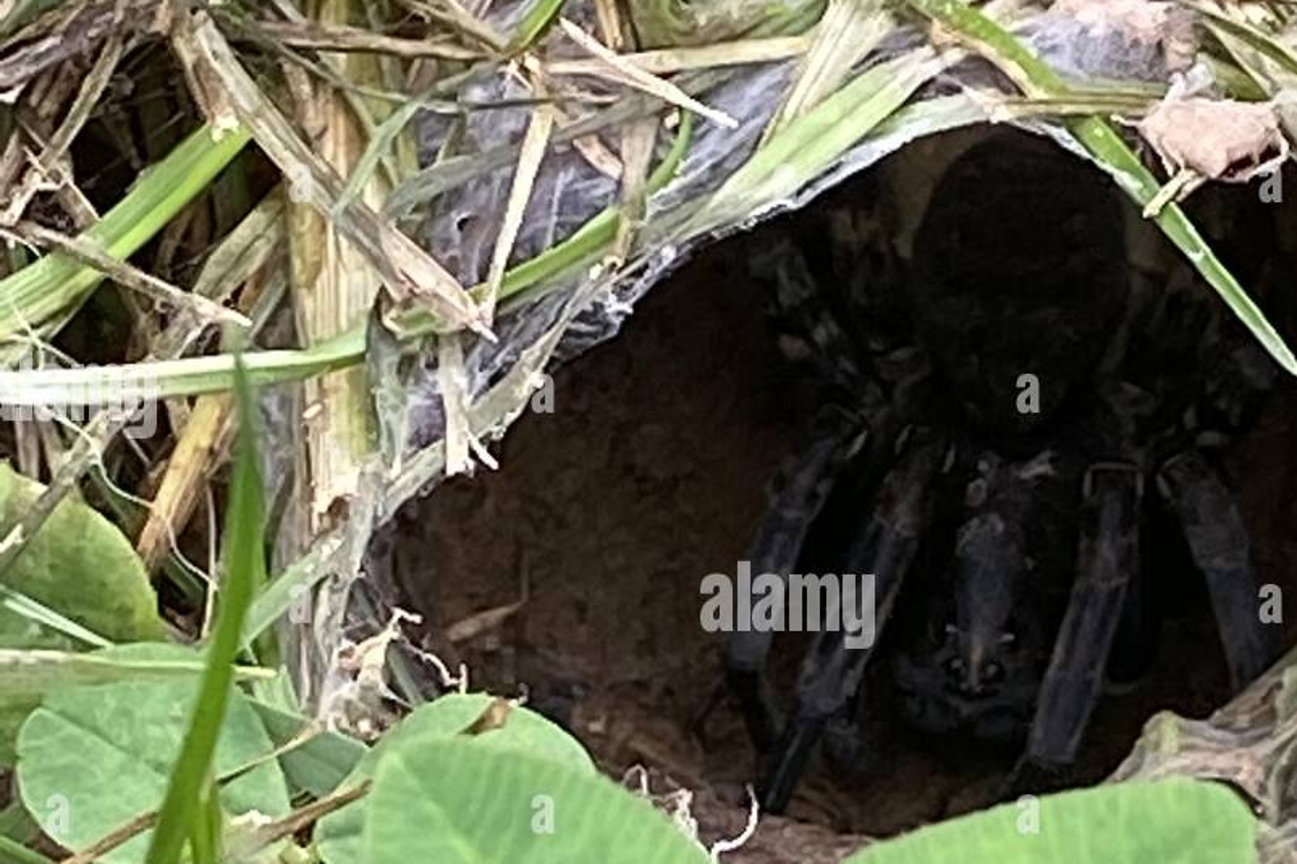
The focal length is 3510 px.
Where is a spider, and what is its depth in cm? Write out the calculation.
Position in the image: (995, 468)
Opposite edges: (778, 813), (1076, 164)
Apparent size = √((1076 - 778)² + (813 - 164)²) = 714 px
Real size ≈ 3.6 cm
Depth = focal length × real size / apparent size = 3510 × 3.6 / 714 = 17.7 cm
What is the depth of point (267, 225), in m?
0.138
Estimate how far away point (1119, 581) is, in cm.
17.6
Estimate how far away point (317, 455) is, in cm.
13.7
